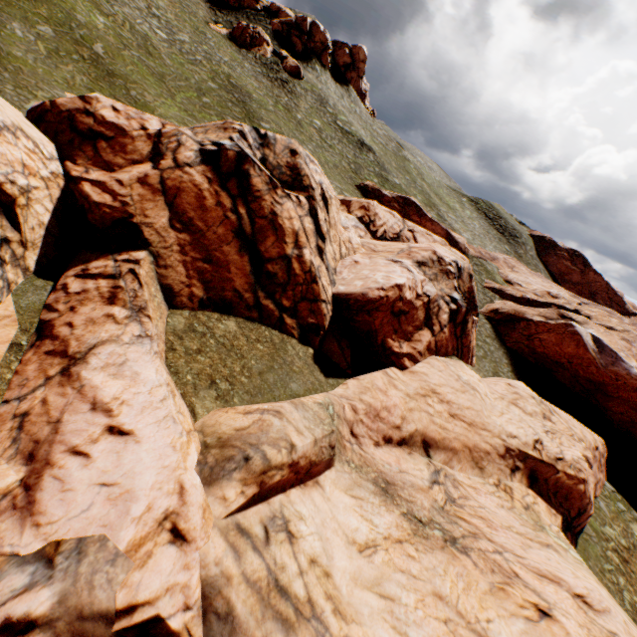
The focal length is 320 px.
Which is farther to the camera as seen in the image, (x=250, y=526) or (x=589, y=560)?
(x=589, y=560)

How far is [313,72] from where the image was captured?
2132 inches

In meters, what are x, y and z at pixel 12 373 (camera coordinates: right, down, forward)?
(-9.96, 1.80, 10.37)

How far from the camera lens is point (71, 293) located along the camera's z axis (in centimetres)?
1245

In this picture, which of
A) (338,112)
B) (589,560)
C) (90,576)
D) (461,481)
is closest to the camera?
(90,576)

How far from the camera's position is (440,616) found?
934 centimetres

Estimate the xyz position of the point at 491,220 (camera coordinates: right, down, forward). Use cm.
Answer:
(3548, -2014, 6544)

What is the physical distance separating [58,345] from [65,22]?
28016 mm

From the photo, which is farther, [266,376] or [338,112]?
[338,112]

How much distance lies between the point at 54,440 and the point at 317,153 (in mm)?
39800

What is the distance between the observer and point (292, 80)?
48219 mm

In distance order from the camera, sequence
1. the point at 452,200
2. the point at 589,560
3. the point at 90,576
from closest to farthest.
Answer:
the point at 90,576 < the point at 589,560 < the point at 452,200

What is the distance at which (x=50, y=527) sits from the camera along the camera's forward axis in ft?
24.1

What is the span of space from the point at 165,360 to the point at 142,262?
4394mm

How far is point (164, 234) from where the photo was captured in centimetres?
1473

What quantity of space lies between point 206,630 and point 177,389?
24.6 ft

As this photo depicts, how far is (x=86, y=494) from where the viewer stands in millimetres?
8023

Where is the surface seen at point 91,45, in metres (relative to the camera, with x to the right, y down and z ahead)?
(-17.48, -21.00, 24.48)

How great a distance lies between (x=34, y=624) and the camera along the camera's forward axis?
6008 millimetres

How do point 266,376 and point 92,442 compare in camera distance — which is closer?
point 92,442

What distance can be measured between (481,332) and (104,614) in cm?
3374

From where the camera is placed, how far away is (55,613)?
6.20m

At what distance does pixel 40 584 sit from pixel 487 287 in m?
44.8
